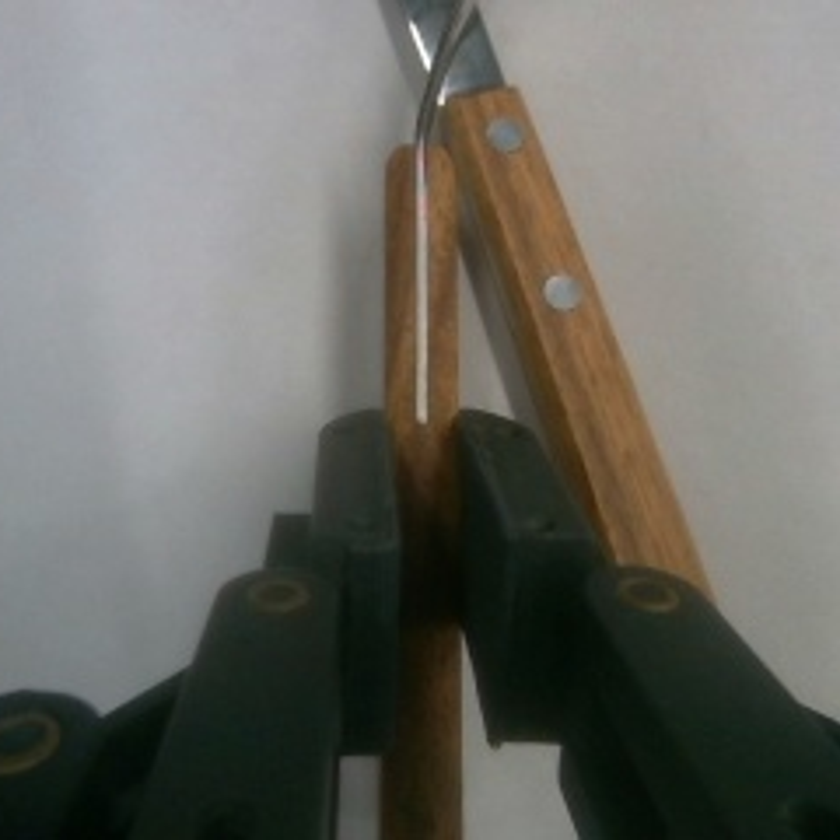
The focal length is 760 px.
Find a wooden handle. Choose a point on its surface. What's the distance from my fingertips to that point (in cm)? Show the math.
Where the fingertips would meet: pixel (412, 464), depth ≈ 11.2 cm
Wooden handle: pixel (603, 446), depth ≈ 11.4 cm
Ahead = object depth − fingertip depth = 11.4 − 11.2 = 0.2 cm
Right of the fingertips ≈ 2.9 cm
Down from the fingertips ≈ -0.3 cm
Total distance = √(ahead² + right² + down²) = √(0.2² + 2.9² + (-0.3)²) = 2.9 cm
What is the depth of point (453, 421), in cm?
9.5
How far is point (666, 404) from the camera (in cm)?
13.0
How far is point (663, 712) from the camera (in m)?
0.053
